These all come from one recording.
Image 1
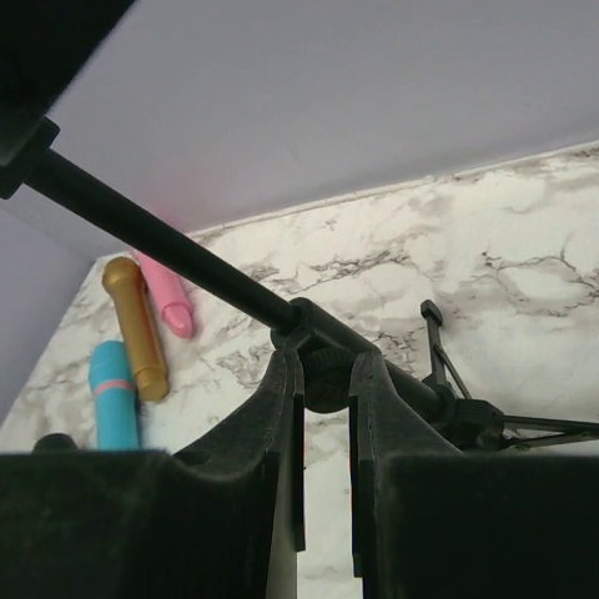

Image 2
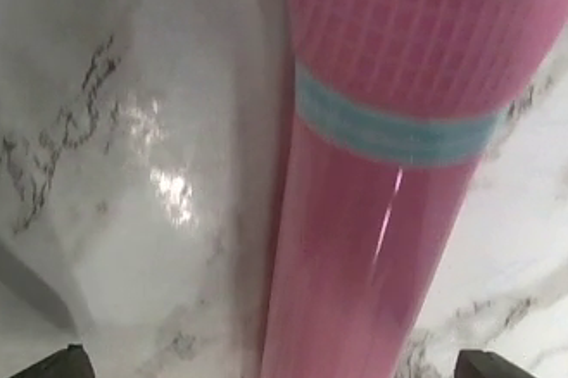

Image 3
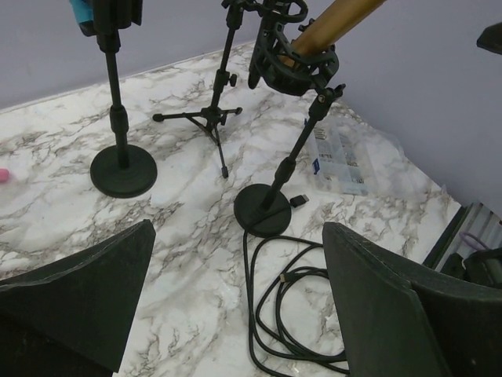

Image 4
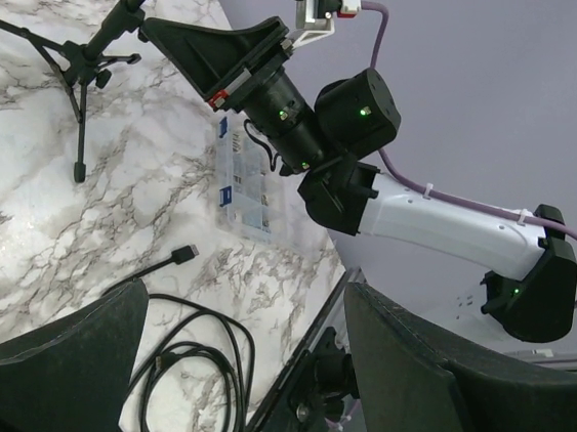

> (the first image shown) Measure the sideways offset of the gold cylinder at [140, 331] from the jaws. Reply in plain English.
I'd say 21.3 cm left.
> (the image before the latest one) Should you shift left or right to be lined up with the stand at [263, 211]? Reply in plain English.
It's right for the stand at [263, 211].
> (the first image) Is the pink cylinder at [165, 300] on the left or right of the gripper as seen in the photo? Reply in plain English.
From what I can see, left.
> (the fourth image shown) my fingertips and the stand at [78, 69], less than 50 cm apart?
Yes
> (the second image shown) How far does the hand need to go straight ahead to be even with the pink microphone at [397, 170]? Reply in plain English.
Roughly 1.7 cm ahead of the tips.
